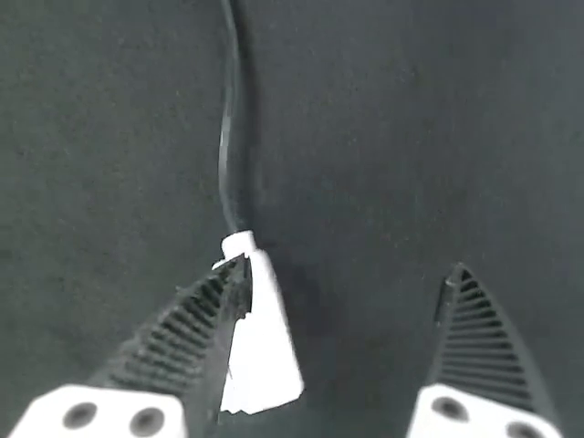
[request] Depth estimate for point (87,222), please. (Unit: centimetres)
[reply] Around 14.2 cm.
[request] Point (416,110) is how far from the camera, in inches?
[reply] Around 6.4 in.
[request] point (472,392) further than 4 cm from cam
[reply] Yep.
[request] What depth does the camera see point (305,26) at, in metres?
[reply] Around 0.153 m.
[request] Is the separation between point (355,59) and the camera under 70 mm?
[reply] Nope.
